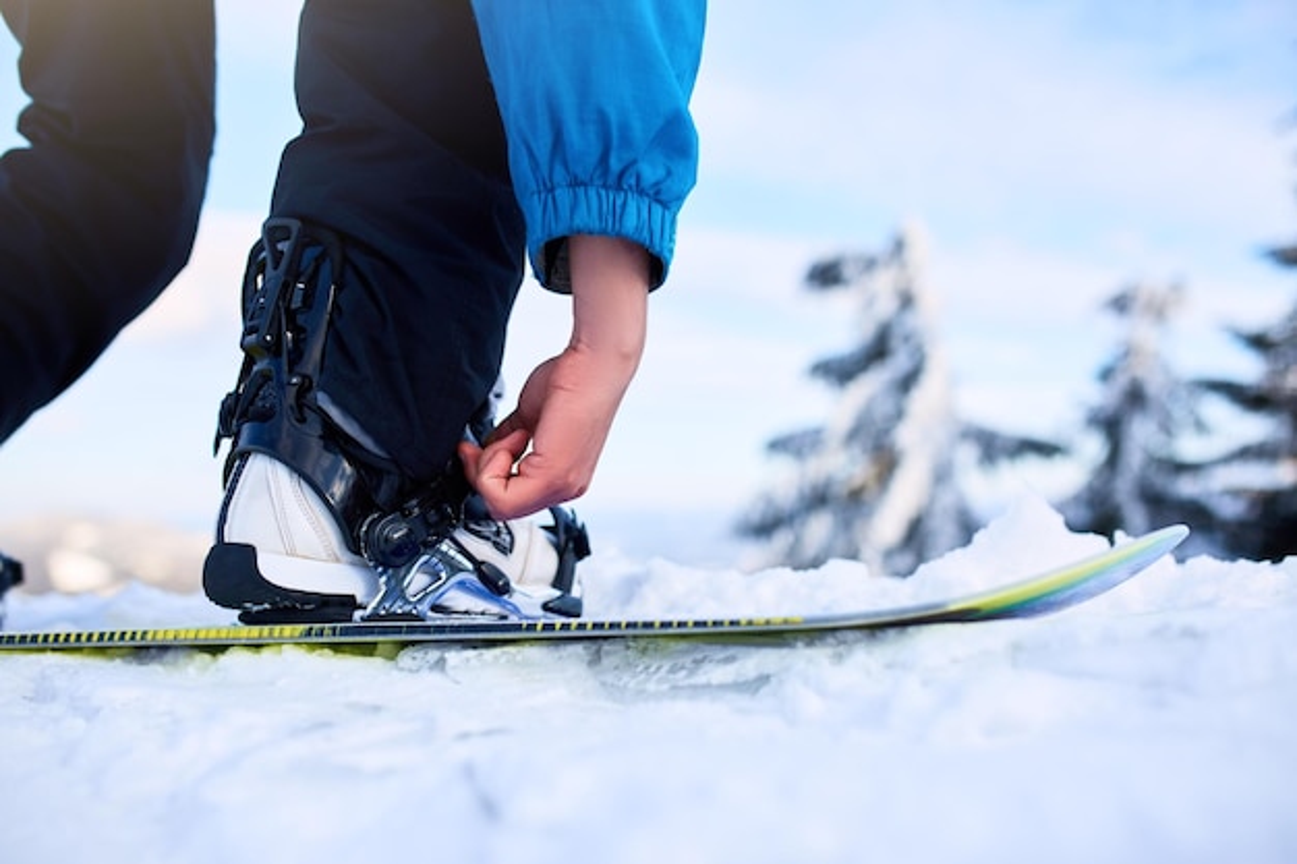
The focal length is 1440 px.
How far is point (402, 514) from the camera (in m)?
1.14
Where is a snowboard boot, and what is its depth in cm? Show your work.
Pixel: (349, 490)
Opposite edges: (245, 278), (469, 614)
Span in the image = √((469 - 245)² + (614 - 278)²) = 404 px
Physical span ≈ 31.0 cm
Distance from the camera = focal length × physical span / span in the image = 1440 × 31.0 / 404 = 110.5 cm
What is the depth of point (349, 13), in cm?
113.3
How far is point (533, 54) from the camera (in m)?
0.95
